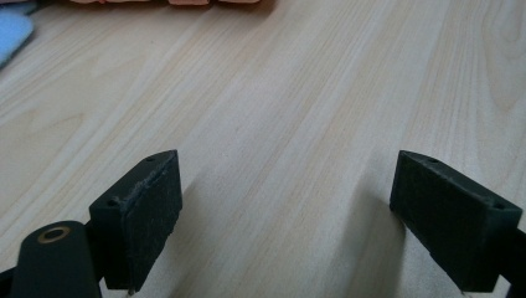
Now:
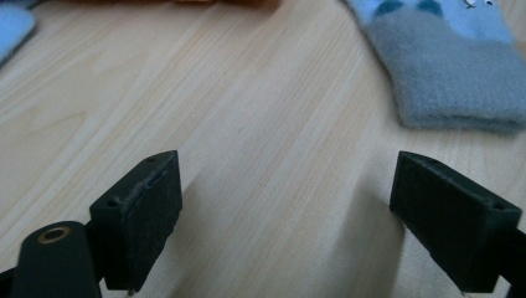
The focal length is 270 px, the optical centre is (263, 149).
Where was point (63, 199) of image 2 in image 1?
[62, 199]
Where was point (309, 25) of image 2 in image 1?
[303, 27]
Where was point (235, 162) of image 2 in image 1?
[232, 159]
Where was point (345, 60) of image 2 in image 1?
[339, 59]
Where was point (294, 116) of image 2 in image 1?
[291, 114]
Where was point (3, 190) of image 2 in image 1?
[0, 192]
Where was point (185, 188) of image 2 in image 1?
[184, 186]
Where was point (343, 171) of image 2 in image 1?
[339, 167]
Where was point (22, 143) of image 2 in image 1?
[21, 145]
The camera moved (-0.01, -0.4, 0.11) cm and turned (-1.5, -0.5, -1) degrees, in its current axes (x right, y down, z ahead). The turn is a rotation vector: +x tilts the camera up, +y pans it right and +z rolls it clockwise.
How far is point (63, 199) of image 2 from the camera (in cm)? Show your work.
Same point in image 1: (62, 199)
Lens distortion: small
With the camera's turn undone = (62, 199) rotated by (1.5, 0.5, 1) degrees = (66, 188)
Shift in y = 188 - 199 = -11 px
Pixels from centre = 188 - 149 = 39 px
Depth = (focal length · move down - pixels from centre · move ahead) / shift = (270 · (-0.4) - 39 · 0.11) / (-11) = (-108 - 4.29) / (-11) = -112.29 / (-11) = 10.2 cm
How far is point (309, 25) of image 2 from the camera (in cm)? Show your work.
Same point in image 1: (303, 27)
Lens distortion: small
With the camera's turn undone = (303, 27) rotated by (1.5, 0.5, 1) degrees = (308, 19)
Shift in y = 19 - 25 = -6 px, too small to triangulate
Depth ≈ 15.0 cm
